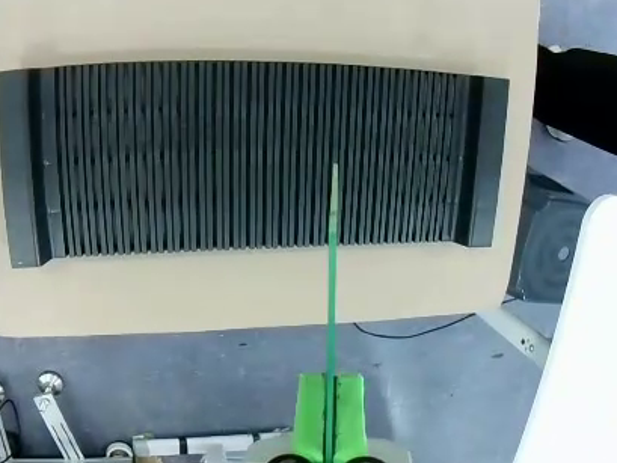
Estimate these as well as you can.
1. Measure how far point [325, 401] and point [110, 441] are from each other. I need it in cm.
Roughly 169.1 cm.
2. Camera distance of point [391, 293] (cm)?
Roughly 59.5 cm.
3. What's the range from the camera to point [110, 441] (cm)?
Roughly 156.5 cm.
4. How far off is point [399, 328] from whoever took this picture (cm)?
Roughly 168.9 cm.
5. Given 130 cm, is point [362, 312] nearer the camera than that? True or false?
True.
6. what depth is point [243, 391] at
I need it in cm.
Roughly 161.9 cm.
